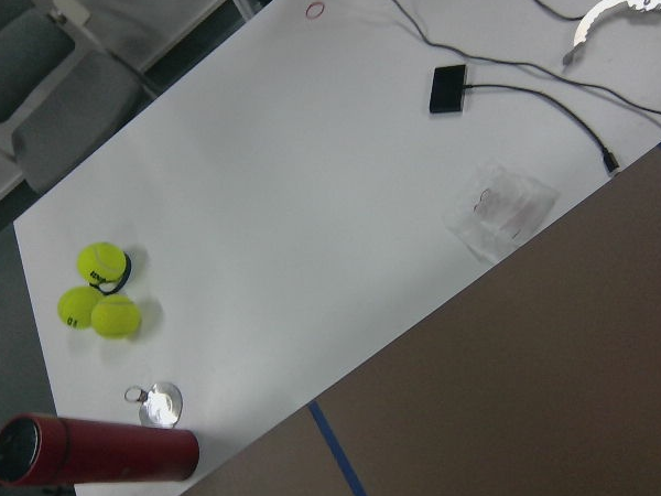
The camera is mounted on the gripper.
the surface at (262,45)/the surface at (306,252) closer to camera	The surface at (306,252).
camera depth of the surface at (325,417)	48.0 cm.
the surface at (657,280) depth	40.7 cm.
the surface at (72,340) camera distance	80.8 cm.
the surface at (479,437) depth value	41.9 cm.
